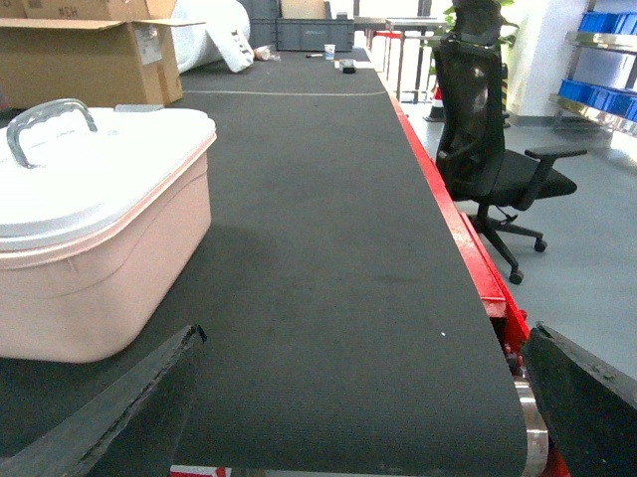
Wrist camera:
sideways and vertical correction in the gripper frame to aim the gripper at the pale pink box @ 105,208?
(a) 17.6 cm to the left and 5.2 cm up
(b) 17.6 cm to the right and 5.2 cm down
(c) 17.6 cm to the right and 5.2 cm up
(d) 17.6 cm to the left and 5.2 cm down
d
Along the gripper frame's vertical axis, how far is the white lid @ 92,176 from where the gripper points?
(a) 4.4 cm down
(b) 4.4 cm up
a
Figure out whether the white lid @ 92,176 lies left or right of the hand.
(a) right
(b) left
b
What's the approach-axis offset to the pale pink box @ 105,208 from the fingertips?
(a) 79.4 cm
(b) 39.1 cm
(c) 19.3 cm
c
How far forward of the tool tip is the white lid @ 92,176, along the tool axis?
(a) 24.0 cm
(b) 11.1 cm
a
